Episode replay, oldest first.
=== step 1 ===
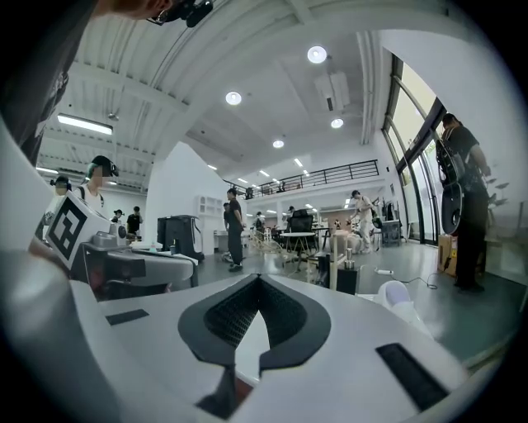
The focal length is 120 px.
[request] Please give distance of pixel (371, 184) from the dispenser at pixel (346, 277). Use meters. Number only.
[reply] 5.88
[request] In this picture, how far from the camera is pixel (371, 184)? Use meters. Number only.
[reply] 4.14
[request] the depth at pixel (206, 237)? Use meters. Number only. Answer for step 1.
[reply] 3.47
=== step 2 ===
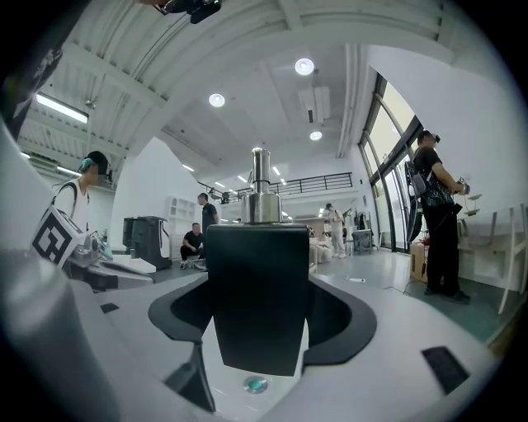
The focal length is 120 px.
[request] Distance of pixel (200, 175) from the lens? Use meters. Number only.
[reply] 7.85
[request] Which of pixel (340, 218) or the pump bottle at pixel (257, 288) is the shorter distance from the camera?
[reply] pump bottle at pixel (257, 288)
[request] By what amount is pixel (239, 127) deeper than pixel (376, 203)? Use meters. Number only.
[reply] 1.22
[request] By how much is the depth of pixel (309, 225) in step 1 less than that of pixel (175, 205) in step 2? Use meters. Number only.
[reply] 1.03
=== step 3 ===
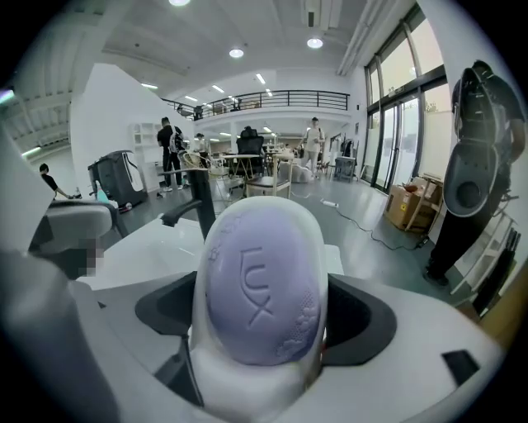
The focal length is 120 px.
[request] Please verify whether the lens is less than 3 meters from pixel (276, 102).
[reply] no
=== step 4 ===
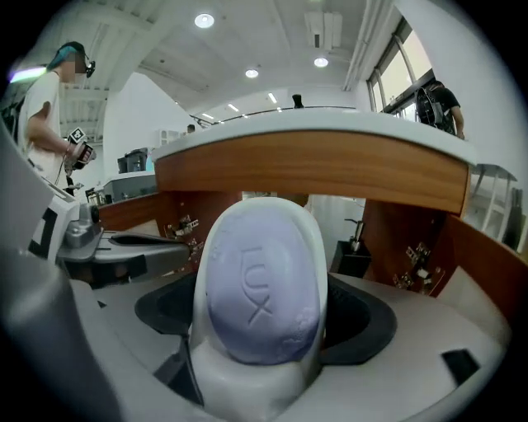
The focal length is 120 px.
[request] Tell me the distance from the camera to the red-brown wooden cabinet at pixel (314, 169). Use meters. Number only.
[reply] 0.13
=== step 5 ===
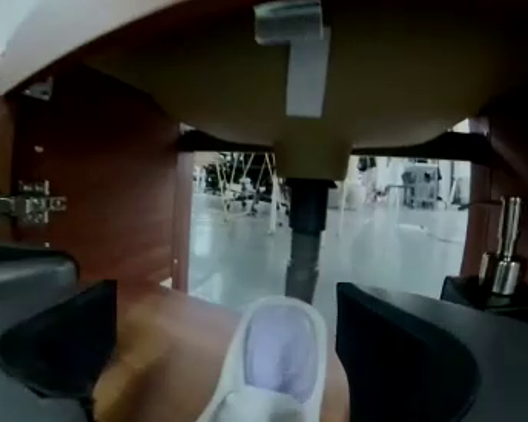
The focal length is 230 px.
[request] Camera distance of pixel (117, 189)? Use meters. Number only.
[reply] 0.31
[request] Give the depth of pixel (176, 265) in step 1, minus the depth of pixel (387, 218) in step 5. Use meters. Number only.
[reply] -2.21
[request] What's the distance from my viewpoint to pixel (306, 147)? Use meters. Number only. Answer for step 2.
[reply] 5.73
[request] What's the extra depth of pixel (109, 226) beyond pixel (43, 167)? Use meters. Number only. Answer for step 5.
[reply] 0.11
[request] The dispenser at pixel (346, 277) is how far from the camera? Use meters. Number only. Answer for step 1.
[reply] 0.32
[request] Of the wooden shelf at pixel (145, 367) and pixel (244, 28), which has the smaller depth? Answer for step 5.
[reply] pixel (244, 28)
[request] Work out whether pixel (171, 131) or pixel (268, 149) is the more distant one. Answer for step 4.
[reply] pixel (171, 131)
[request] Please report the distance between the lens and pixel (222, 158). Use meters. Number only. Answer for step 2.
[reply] 6.85
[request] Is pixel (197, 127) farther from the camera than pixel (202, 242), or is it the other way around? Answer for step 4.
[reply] pixel (197, 127)
